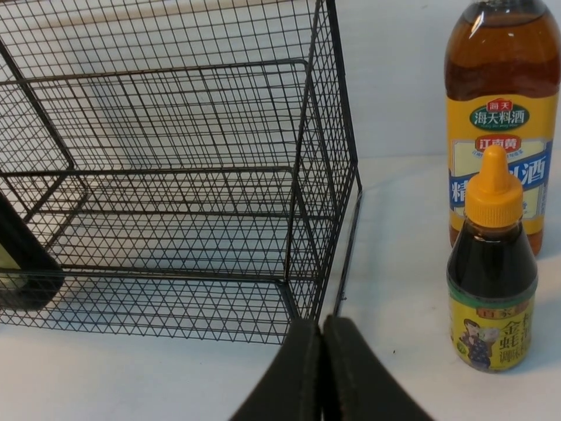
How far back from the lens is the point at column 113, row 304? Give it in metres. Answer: 0.535 m
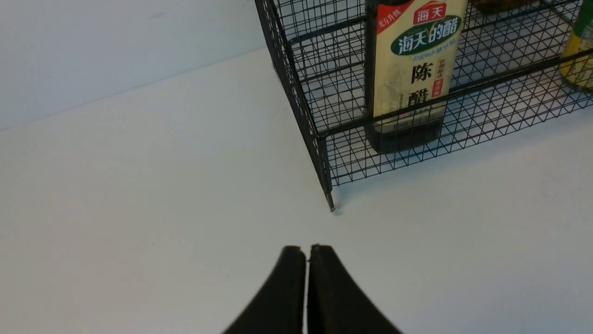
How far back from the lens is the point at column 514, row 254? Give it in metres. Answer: 0.359 m
